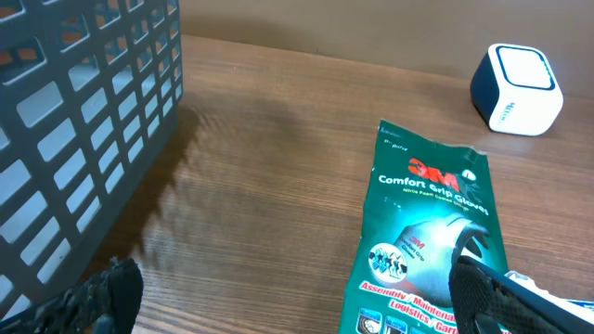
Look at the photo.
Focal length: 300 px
what is distance of point (111,58) to the camera
Give it in mm.
Answer: roughly 211 millimeters
Which of point (197,297) and point (87,14) is at the greater distance from the camera?
Answer: point (197,297)
Please tell me whether point (62,281) or point (420,213) is farther from the camera.
Answer: point (420,213)
So how far away from us is point (500,321) in this picture in mm?
Answer: roughly 70 millimeters
